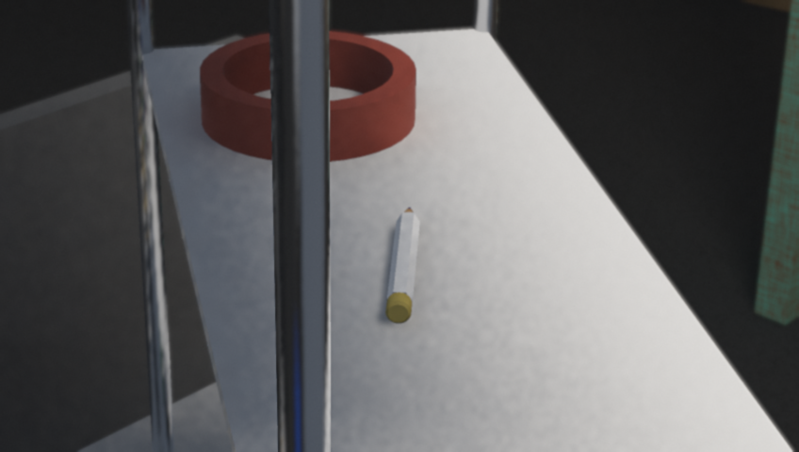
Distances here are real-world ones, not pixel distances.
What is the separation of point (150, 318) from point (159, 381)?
0.04 meters

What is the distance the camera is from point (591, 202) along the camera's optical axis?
0.73m

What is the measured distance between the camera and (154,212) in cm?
90.9

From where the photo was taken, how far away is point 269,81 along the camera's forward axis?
2.721 feet

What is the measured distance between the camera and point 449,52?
2.881 ft

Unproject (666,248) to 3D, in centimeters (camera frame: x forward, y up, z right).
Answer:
(297.4, -3.7, 44.6)

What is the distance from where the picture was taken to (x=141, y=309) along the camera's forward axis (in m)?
1.22

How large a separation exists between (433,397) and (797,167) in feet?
6.96

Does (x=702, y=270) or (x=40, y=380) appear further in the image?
(x=702, y=270)

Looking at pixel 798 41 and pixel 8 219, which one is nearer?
pixel 8 219

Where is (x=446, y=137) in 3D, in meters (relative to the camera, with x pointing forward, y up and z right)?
(0.786, 0.039, 0.021)

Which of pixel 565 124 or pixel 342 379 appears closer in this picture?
pixel 342 379

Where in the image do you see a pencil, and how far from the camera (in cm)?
(402,267), 65.8 cm

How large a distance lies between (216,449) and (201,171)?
1.217 ft

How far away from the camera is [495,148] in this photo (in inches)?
30.55

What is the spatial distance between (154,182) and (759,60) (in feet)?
9.82

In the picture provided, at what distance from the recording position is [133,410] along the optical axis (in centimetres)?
124.2

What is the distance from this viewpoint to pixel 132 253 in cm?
119.2
